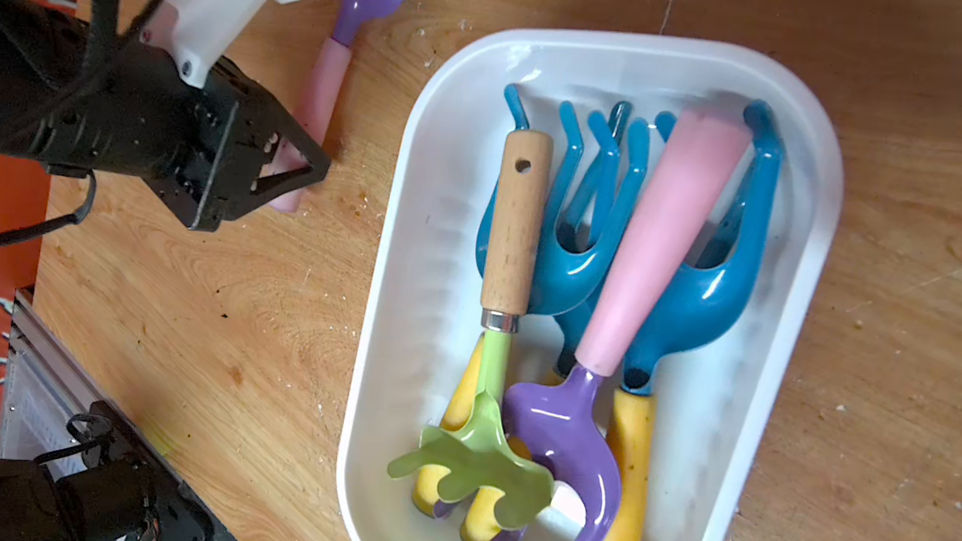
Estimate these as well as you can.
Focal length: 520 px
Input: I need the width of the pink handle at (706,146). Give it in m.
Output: 0.023m
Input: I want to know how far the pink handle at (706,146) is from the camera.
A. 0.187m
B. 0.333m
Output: A. 0.187m
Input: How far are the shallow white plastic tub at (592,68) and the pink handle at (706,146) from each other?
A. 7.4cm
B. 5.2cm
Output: B. 5.2cm
